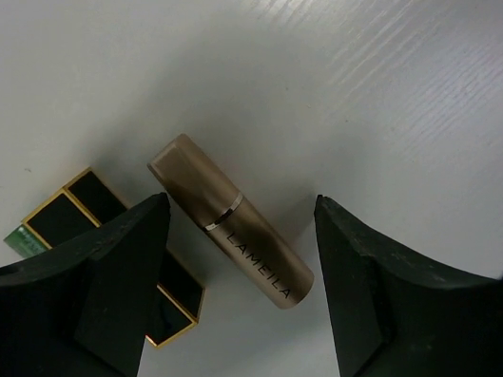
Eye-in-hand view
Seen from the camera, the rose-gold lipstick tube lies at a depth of 5.5 in.
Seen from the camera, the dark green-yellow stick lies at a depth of 5.4 in.
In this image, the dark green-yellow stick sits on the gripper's left.
